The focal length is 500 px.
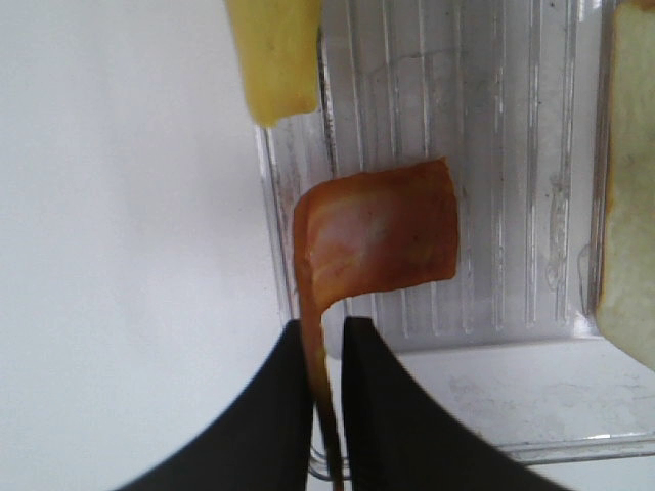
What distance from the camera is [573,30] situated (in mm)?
158

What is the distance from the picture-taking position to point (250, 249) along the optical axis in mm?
178

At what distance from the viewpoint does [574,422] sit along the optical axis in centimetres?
19.9

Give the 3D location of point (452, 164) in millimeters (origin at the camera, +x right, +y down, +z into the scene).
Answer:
(43, -20, 170)

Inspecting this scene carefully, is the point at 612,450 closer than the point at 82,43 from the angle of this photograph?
No

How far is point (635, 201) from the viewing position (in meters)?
0.153

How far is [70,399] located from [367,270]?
126 mm

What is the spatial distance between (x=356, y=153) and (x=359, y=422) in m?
0.099

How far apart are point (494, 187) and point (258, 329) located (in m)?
0.098

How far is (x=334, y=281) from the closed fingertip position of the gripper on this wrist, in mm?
46

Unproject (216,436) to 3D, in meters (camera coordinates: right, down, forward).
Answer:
(-0.015, 0.030, 0.072)

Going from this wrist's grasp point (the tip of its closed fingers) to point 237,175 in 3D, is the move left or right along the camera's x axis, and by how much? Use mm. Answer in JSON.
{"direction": "left", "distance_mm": 30}

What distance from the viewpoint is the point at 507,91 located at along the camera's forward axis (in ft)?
0.535

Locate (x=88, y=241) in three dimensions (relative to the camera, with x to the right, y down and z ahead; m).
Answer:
(-0.083, 0.007, 0.177)

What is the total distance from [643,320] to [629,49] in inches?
3.18

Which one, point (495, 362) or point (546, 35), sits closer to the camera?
point (546, 35)

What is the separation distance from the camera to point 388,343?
0.190 metres

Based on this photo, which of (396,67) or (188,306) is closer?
(396,67)

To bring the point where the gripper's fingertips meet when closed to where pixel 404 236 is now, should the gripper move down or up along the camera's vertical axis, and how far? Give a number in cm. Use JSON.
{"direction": "up", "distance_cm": 2.7}

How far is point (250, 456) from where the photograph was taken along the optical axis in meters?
0.066

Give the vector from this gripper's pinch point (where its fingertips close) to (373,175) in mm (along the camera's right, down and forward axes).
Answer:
(16, -48, 47)

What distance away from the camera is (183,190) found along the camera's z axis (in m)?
0.172

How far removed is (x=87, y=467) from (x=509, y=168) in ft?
0.651

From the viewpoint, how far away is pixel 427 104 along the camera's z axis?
0.539 feet

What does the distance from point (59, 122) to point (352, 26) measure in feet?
0.325
